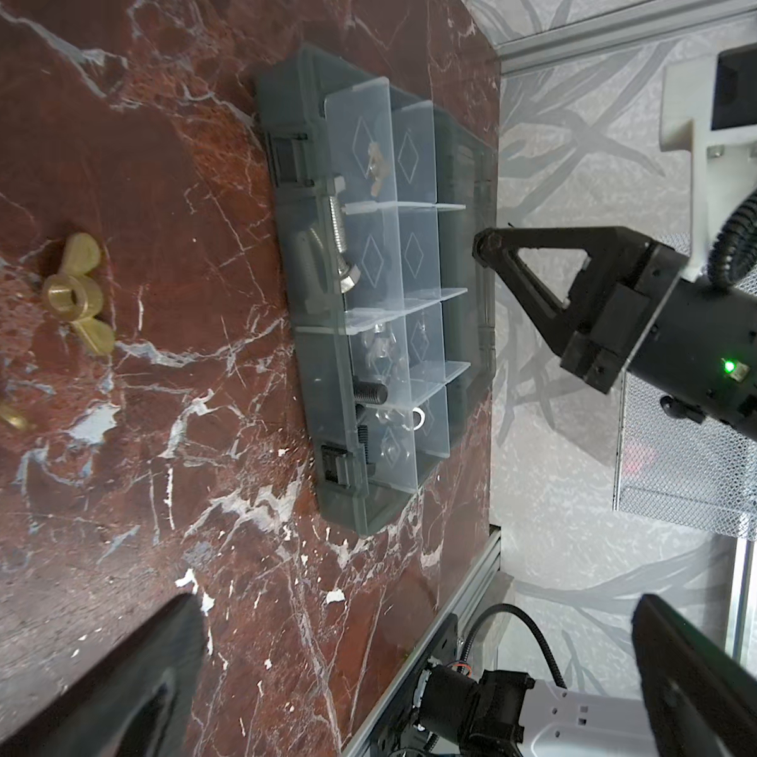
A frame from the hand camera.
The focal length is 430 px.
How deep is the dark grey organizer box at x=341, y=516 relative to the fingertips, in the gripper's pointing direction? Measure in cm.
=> Something like 17.9cm.
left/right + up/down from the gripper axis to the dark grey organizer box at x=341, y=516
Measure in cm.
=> Move the gripper 5.9cm left and 14.4cm down.
